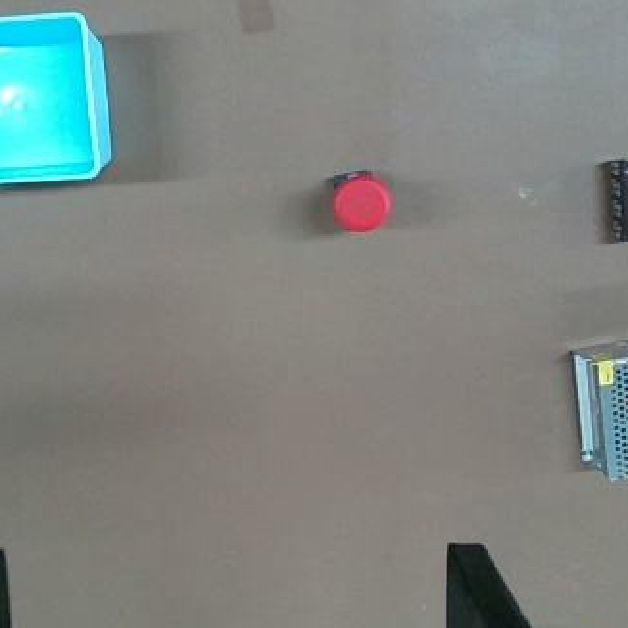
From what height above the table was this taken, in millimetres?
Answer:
The camera is at 578 mm.
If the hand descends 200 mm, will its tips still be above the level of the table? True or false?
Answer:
true
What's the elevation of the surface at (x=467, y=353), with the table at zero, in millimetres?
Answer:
Its height is 0 mm.
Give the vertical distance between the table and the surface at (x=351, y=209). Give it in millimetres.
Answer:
It's 75 mm up.
